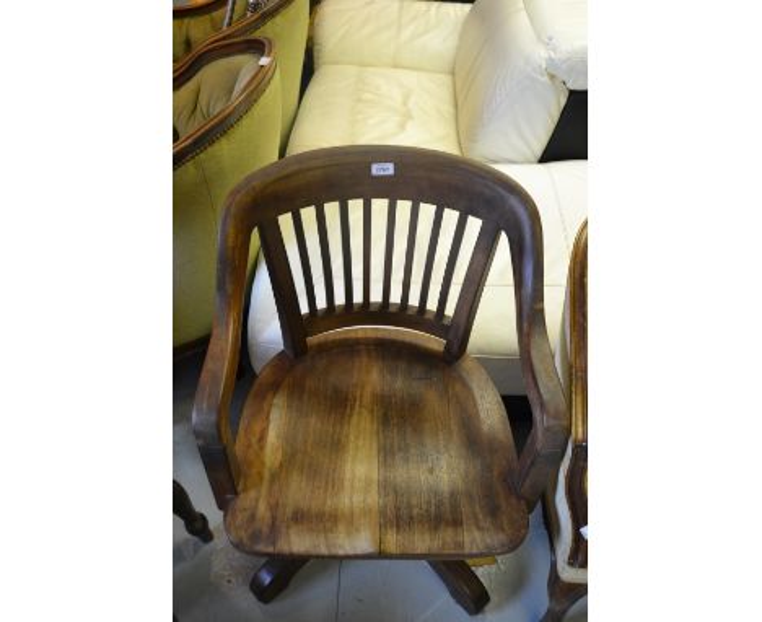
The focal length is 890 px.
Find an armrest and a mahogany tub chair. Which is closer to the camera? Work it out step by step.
Armrest: at (538, 372), depth ≈ 140.2 cm
Mahogany tub chair: at (215, 163), depth ≈ 175.6 cm
Compare the depths: 140.2 < 175.6
Answer: armrest
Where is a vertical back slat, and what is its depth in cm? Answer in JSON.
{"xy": [471, 290], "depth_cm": 159.8}
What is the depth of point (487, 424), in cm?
157.3
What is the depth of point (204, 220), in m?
1.823
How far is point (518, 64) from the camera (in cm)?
215.9
